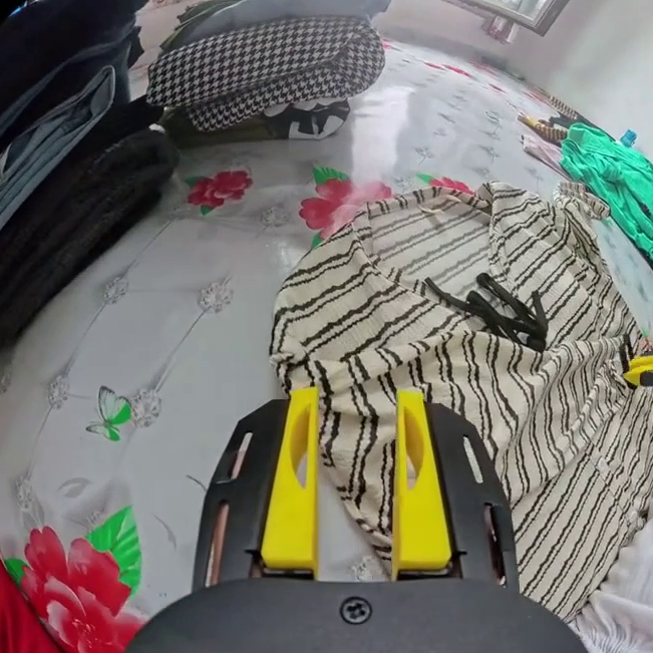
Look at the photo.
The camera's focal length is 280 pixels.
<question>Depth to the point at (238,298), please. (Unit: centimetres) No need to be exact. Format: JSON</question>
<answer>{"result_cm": 28}</answer>
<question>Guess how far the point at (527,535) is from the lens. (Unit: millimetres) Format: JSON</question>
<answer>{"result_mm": 187}</answer>
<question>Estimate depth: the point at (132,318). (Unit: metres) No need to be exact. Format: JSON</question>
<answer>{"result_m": 0.26}</answer>
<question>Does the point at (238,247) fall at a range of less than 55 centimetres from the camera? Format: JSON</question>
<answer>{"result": true}</answer>
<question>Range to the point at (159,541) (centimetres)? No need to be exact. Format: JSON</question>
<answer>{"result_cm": 17}</answer>
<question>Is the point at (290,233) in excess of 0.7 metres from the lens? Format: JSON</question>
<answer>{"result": false}</answer>
